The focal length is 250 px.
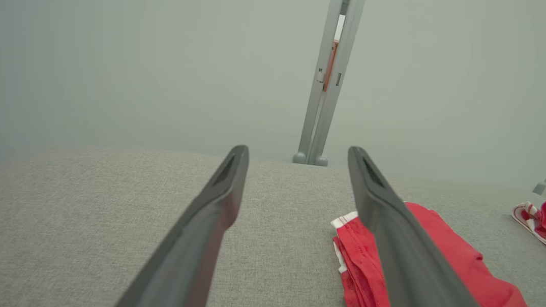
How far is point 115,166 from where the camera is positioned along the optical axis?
375mm

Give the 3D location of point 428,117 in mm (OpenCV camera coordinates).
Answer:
(486, -113, 734)

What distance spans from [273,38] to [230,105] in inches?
8.53

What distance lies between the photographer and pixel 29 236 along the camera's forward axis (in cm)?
25.3

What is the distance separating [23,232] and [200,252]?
0.304m

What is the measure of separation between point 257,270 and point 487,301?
201 millimetres

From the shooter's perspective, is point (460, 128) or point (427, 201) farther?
point (460, 128)

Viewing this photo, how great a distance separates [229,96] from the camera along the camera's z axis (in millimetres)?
693

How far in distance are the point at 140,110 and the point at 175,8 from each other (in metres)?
0.288

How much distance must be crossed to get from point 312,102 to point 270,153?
206 millimetres

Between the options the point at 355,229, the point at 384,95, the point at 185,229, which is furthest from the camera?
the point at 384,95

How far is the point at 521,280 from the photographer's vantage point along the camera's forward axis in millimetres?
275

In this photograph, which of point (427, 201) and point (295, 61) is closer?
point (427, 201)

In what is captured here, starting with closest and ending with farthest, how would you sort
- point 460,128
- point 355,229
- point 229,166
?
point 229,166, point 355,229, point 460,128

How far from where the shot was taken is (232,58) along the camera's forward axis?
2.112ft

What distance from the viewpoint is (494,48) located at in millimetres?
638

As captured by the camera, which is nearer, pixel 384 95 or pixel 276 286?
pixel 276 286

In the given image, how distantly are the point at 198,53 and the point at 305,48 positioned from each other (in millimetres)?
278

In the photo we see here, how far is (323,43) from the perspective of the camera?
0.633 meters

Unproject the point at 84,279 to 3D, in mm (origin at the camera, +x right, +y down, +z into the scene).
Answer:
(-162, 109, 222)

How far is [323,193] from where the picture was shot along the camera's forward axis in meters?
0.381

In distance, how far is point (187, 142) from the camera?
75.4 cm

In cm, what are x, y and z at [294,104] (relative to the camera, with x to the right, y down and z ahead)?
(6.3, -14.2, 71.2)
